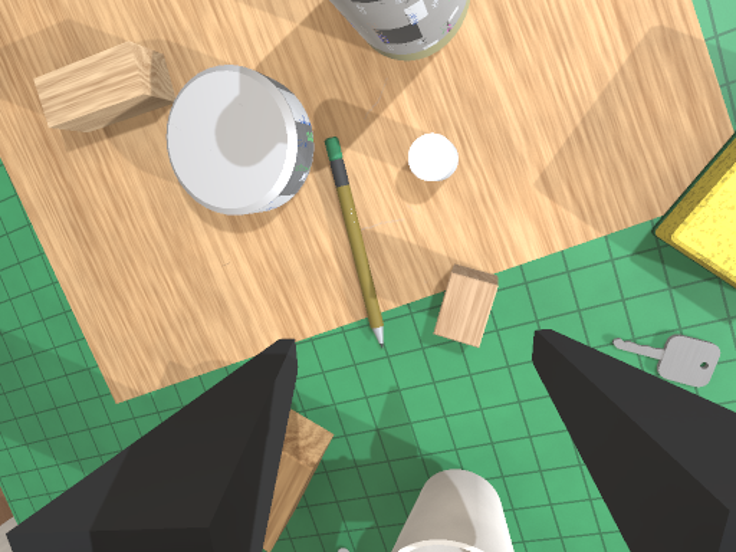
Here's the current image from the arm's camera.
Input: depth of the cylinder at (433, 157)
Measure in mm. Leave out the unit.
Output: 252
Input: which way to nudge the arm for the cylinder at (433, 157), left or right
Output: right
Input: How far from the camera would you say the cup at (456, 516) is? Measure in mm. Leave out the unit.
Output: 260
